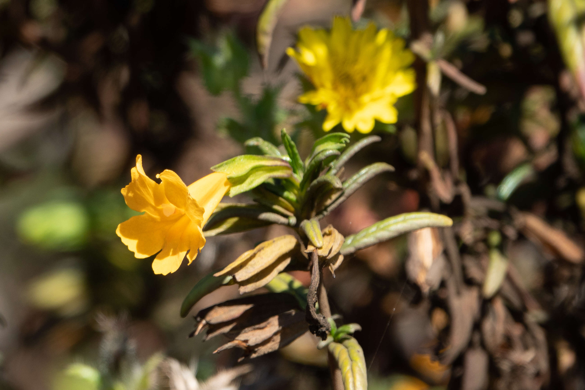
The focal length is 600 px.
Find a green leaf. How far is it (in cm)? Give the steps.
Position in the image: (392, 230)
Endpoints: (339, 251), (448, 217)
Span in pixels = sqrt((448 - 339)^2 + (251 - 217)^2) = 114 px
Actual span: about 3.0 cm
Depth = focal length * actual span / span in pixels = 600 * 3.0 / 114 = 15.8 cm
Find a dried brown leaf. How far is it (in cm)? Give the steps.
Position in the image: (259, 257)
Endpoints: (214, 275), (295, 238)
Span in pixels = sqrt((295 - 214)^2 + (275 - 238)^2) = 89 px
Actual span: about 2.2 cm
Depth = focal length * actual span / span in pixels = 600 * 2.2 / 89 = 14.8 cm
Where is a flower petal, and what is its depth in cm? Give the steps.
Position in the image: (172, 248)
Endpoints: (162, 273), (186, 216)
Span in pixels = sqrt((186 - 162)^2 + (273 - 216)^2) = 62 px
Actual span: about 1.6 cm
Depth = focal length * actual span / span in pixels = 600 * 1.6 / 62 = 15.5 cm
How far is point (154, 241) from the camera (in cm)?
15.7
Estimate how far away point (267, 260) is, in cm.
14.7
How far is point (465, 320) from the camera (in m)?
0.208
